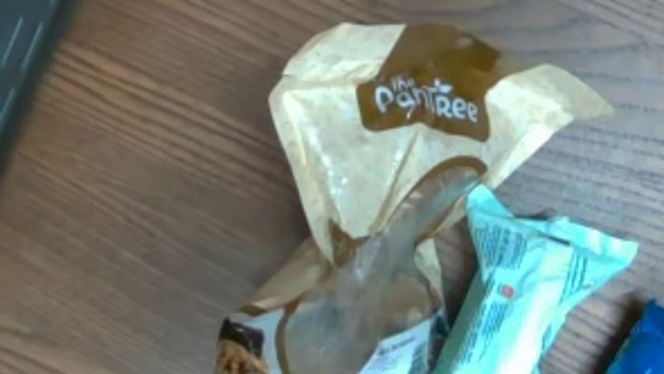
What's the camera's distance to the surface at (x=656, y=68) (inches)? 14.5 in.
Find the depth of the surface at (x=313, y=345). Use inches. 12.8 in.
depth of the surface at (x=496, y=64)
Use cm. 33.3 cm.
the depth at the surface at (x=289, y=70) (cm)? 28.1 cm.
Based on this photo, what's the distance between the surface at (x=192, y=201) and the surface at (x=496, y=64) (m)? 0.179 m.
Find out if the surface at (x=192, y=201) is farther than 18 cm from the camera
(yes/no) Yes.
